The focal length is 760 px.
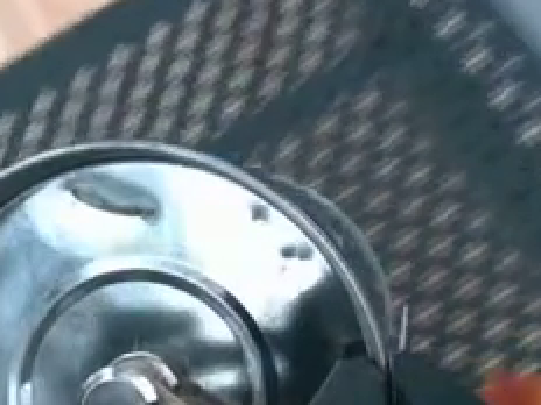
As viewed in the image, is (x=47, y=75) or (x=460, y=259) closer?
(x=460, y=259)

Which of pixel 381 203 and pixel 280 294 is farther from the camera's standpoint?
pixel 381 203

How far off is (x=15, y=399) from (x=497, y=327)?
0.151 metres

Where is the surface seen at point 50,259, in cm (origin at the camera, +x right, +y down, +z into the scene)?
(-3.8, 1.0, 13.5)

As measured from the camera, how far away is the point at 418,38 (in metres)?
0.264

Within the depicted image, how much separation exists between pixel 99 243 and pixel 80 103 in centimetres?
15.1

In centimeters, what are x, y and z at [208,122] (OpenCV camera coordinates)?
(-2.1, -2.7, 26.5)

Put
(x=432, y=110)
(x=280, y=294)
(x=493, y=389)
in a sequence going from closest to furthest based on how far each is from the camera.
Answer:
1. (x=280, y=294)
2. (x=493, y=389)
3. (x=432, y=110)

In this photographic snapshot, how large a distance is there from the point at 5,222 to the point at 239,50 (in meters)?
0.152

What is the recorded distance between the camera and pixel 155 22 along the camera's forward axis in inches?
11.02

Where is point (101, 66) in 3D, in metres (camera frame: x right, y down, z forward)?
(-0.060, -0.048, 0.277)

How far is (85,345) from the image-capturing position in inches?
5.21

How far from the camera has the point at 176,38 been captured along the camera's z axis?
277mm

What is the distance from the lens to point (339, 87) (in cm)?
26.3

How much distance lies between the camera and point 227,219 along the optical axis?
12.8 cm

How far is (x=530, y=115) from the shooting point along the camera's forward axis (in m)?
0.251

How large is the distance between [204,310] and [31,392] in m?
0.035

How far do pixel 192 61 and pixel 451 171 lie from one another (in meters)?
0.098

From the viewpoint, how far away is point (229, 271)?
0.128 m

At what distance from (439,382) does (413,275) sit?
0.152 metres

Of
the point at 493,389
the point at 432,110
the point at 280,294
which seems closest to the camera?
the point at 280,294

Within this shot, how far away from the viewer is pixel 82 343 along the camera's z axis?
133mm

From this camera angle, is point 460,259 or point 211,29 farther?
point 211,29
